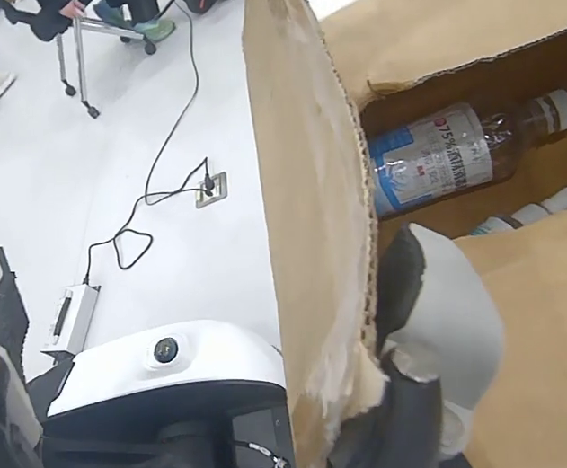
Between pixel (473, 220) and pixel (543, 353), which is further from where the shot was taken? Answer in a sentence. -> Of pixel (543, 353) and pixel (473, 220), the camera is farther from pixel (473, 220).
Depth estimate for pixel (146, 251), please. Give it in centimeters. Answer in a sentence. -> In this image, the depth of pixel (146, 251) is roughly 144.2 cm.
Between pixel (473, 220) and pixel (430, 131), how far is it in centimeters? Answer in a sentence. -> The vector from pixel (430, 131) to pixel (473, 220) has a length of 8.1 cm.
hey which is further back, pixel (162, 146) or pixel (347, 71)
Answer in a sentence. -> Measured from the camera, the farther of pixel (162, 146) and pixel (347, 71) is pixel (162, 146).
Estimate how far from the lens pixel (122, 214) is. Give it in centimeters. Answer in a sentence. -> The estimated depth of pixel (122, 214) from the camera is 159.9 cm.
